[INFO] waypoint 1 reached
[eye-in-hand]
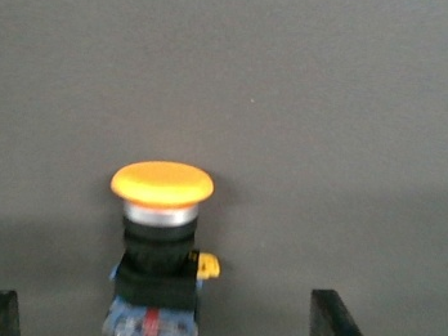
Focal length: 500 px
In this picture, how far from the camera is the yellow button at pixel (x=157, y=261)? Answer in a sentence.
The image puts the yellow button at pixel (x=157, y=261) at a depth of 0.192 m.
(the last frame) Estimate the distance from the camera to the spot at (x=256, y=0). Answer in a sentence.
Measured from the camera, the spot at (x=256, y=0) is 0.199 m away.
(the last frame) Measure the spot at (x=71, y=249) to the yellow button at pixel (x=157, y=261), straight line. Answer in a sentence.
Measured point to point, the spot at (x=71, y=249) and the yellow button at pixel (x=157, y=261) are 0.050 m apart.
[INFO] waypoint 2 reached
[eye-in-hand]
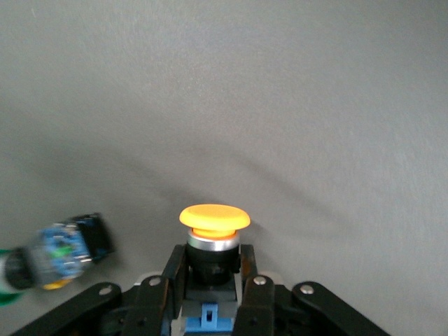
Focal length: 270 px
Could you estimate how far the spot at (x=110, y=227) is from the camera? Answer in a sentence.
Looking through the camera, the spot at (x=110, y=227) is about 0.201 m away.
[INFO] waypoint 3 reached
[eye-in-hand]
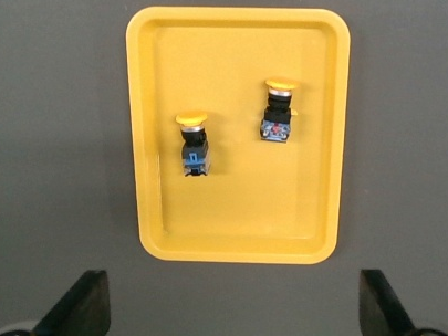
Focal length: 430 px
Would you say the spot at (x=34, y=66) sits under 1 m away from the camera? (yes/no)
yes
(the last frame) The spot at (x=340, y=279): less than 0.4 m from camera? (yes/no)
no
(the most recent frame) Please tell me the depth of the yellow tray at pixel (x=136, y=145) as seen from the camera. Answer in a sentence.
The camera sees the yellow tray at pixel (x=136, y=145) at a depth of 0.556 m.
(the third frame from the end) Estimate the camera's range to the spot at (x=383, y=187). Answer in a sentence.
Seen from the camera, the spot at (x=383, y=187) lies at a depth of 0.217 m.
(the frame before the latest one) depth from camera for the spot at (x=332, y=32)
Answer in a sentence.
Judging by eye, the spot at (x=332, y=32) is 0.179 m from the camera.
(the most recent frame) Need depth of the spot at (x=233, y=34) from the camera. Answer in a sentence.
The camera is separated from the spot at (x=233, y=34) by 0.518 m.
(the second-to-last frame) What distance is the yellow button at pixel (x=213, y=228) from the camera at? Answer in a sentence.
The distance between the lens and the yellow button at pixel (x=213, y=228) is 0.140 m.
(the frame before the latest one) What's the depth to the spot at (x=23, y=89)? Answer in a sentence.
The camera is separated from the spot at (x=23, y=89) by 0.204 m.
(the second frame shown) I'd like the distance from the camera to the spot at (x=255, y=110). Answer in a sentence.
The image puts the spot at (x=255, y=110) at a depth of 0.186 m.
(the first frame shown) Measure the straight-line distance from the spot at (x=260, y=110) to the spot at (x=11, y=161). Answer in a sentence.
The spot at (x=11, y=161) lies at a distance from the spot at (x=260, y=110) of about 0.110 m.
